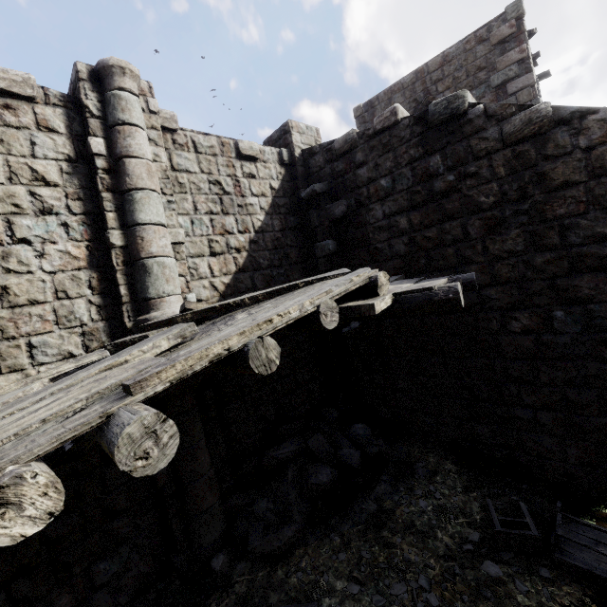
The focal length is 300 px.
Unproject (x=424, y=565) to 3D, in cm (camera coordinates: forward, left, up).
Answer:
(479, -191, -413)

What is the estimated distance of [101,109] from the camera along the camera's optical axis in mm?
5484

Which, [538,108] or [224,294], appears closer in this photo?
[538,108]

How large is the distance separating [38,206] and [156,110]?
2.91 meters

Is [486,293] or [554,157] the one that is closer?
[554,157]

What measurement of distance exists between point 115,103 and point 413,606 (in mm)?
9372

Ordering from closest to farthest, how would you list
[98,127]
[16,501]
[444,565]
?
[16,501] < [444,565] < [98,127]

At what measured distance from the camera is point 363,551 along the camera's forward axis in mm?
5184

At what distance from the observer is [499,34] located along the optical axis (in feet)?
31.3

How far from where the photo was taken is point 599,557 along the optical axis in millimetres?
4367

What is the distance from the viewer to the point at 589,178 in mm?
4672

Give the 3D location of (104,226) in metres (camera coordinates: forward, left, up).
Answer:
(5.39, 3.53, 1.37)

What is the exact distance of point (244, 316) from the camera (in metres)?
3.58

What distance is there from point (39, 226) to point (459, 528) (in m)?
8.70

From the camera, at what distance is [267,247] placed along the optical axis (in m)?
8.01

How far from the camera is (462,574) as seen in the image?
458 cm

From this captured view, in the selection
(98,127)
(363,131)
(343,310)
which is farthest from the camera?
(363,131)

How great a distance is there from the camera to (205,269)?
677 centimetres

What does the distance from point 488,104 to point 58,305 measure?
817cm

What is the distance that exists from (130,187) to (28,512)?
212 inches

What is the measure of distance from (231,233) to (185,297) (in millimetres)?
2090

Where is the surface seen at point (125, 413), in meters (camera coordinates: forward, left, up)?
(1.61, 0.94, -0.58)

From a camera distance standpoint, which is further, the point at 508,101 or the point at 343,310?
the point at 508,101
